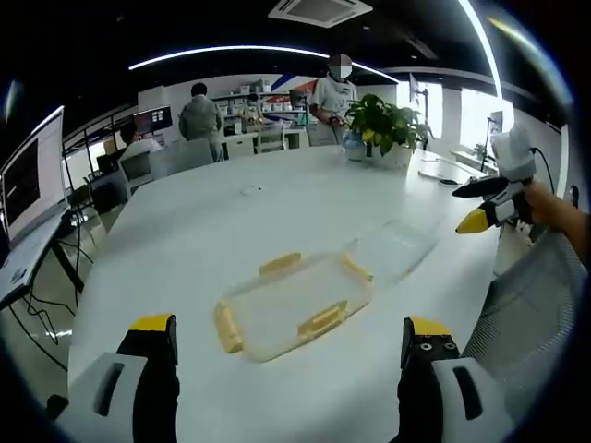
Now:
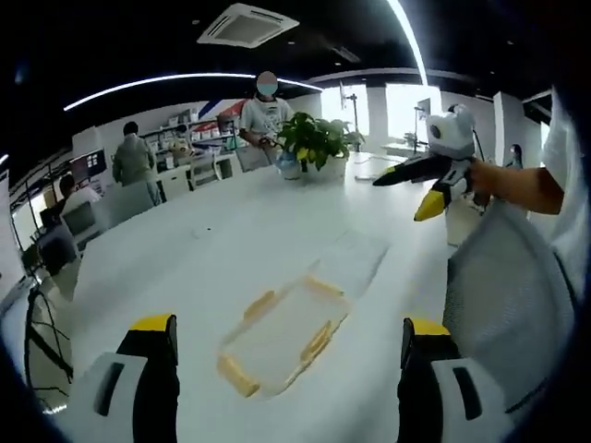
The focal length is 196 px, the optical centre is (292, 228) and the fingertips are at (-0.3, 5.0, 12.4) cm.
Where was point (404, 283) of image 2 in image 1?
[442, 285]
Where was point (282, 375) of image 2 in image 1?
[272, 343]
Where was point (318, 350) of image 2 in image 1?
[323, 328]
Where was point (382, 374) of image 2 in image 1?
[388, 373]
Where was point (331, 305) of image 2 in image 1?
[356, 287]
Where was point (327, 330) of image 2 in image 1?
[339, 311]
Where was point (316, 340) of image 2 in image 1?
[321, 316]
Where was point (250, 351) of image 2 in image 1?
[252, 309]
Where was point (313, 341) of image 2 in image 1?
[317, 316]
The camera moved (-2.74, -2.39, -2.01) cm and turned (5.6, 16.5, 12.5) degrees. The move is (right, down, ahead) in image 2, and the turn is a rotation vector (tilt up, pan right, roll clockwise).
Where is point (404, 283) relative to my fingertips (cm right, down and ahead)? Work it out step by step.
In image 1: (442, 285)
Lens distortion: too large to triangulate
Depth by eye ≈ 28.2 cm
Right of the camera ≈ 18.9 cm
Down from the camera ≈ 9.3 cm
From the fingertips = (right, down, depth) − fingertips = (18.9, 9.3, 28.2) − (-0.3, 5.0, 12.4) = (19.2, 4.3, 15.8) cm
If I closed now, would that point be between the fingertips? no
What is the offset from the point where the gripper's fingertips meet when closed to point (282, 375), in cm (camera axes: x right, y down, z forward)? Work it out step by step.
In image 1: (272, 343)
Lens distortion: too large to triangulate
Depth by eye ≈ 17.8 cm
Right of the camera ≈ -1.2 cm
Down from the camera ≈ 16.8 cm
From the fingertips = (right, down, depth) − fingertips = (-1.2, 16.8, 17.8) − (-0.3, 5.0, 12.4) = (-0.9, 11.8, 5.4) cm
If I closed now, would that point be between the fingertips? no
